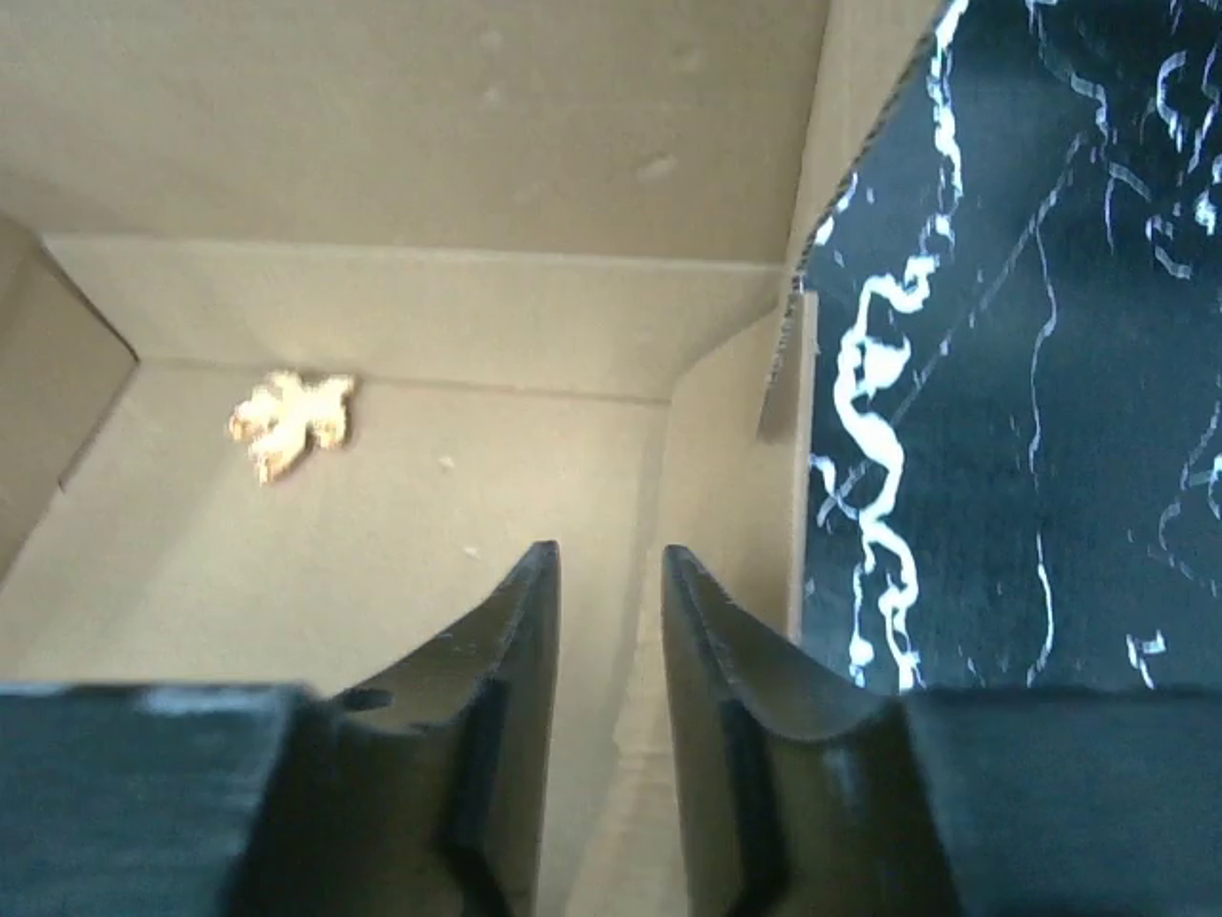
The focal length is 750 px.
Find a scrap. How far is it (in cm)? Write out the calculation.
Position in the image: (291, 421)
Opposite edges: (238, 443), (355, 382)
Size in pixels = sqrt((355 - 238)^2 + (443 - 382)^2) = 132 px
True size: about 4.7 cm
Distance = focal length * true size / size in pixels = 750 * 4.7 / 132 = 26.7 cm
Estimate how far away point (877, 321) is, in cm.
26.4
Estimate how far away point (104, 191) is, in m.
0.206
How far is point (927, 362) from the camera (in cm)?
25.7
